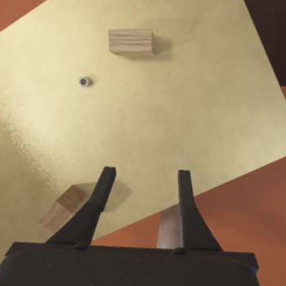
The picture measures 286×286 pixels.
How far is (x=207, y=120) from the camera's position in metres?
0.387

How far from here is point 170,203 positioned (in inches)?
17.91

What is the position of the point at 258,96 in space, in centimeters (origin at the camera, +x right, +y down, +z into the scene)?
(23.3, -9.3, 35.6)

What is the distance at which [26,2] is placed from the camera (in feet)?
4.114

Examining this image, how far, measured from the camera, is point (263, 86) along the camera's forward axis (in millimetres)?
348

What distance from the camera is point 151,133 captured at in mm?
416

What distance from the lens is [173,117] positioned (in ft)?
1.305

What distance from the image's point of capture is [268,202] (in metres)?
1.336

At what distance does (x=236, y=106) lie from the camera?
1.209 feet

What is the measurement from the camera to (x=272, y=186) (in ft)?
4.264
